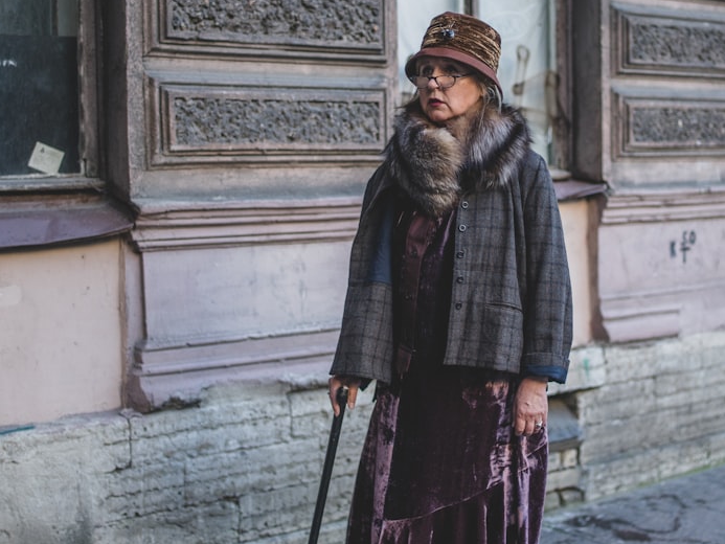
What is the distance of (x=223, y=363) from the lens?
14.3ft

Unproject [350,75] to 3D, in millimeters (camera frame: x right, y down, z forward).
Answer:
(-45, -780, 4668)

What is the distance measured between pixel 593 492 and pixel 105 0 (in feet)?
10.2

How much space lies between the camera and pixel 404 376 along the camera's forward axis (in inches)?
131

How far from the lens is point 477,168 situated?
3.22 metres

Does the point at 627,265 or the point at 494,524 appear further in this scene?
the point at 627,265

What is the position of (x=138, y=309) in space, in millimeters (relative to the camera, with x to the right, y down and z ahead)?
(-799, 133, 4224)

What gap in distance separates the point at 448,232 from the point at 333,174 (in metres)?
1.45

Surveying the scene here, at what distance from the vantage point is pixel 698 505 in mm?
5393

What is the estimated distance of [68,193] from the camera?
4221mm

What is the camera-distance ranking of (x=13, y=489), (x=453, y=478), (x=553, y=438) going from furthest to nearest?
(x=553, y=438)
(x=13, y=489)
(x=453, y=478)

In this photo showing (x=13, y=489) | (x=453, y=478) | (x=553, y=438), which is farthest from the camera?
(x=553, y=438)

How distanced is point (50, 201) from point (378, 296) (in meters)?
1.46

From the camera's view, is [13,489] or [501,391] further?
[13,489]

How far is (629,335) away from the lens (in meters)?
5.66

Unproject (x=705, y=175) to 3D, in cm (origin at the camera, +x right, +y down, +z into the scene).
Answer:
(179, -50, 605)

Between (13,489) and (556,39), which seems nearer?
(13,489)

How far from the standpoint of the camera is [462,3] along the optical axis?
546 centimetres

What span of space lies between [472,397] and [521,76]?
9.38 ft

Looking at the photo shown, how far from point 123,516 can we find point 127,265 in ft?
2.89

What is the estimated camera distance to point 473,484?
10.7 feet

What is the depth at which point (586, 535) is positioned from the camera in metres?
5.02

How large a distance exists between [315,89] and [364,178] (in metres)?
0.42
